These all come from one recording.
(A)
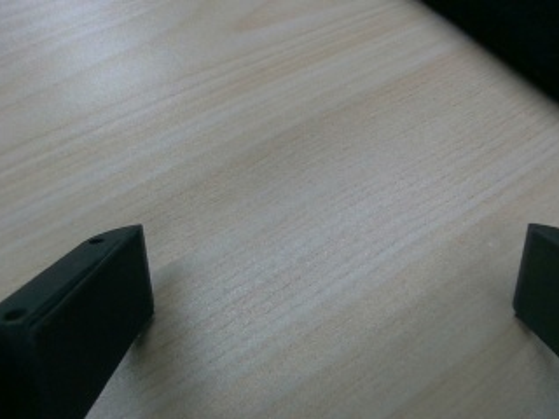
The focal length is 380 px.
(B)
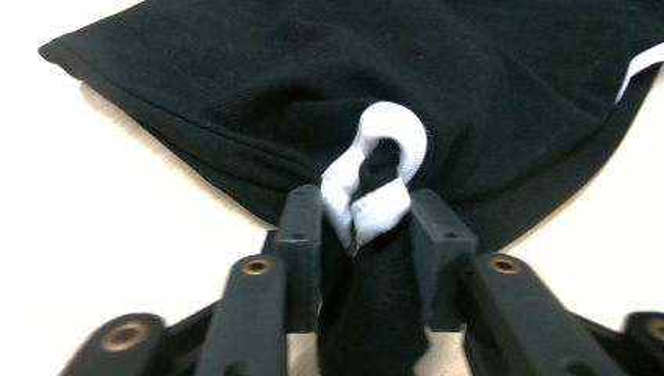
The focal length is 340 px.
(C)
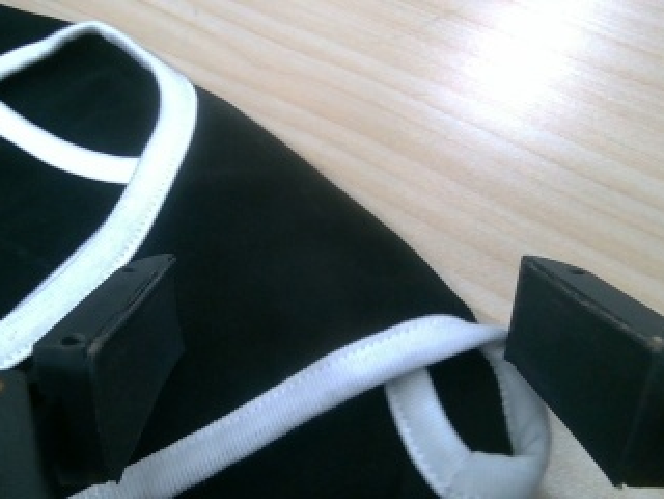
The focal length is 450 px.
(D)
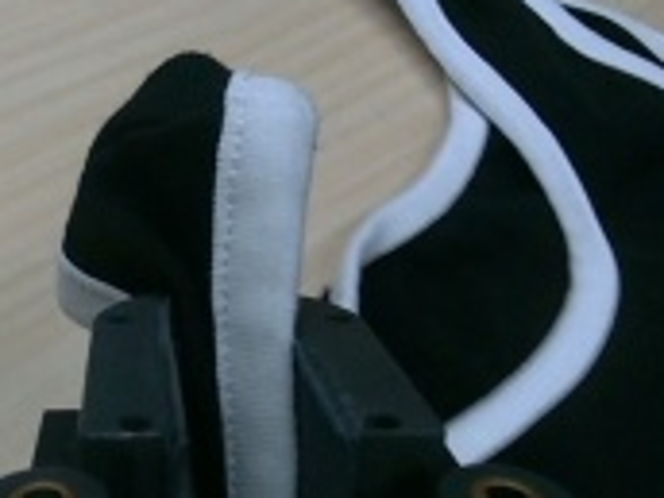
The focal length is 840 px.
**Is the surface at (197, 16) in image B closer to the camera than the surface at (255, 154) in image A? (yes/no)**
No

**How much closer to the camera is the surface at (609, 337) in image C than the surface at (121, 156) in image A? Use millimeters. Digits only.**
51

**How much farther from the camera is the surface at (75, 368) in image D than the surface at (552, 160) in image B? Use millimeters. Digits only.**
26

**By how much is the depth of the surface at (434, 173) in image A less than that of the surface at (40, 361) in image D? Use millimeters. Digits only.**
66

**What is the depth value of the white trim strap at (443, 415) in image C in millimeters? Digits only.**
93

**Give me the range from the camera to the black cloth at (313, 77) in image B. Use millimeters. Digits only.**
158

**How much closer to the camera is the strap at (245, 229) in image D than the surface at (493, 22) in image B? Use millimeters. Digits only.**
113

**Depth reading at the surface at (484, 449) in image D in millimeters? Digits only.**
187

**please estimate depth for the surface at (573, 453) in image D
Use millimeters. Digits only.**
196

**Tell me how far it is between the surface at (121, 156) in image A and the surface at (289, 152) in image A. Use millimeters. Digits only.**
54

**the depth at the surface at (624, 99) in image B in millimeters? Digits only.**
187

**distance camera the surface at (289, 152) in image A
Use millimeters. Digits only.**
122

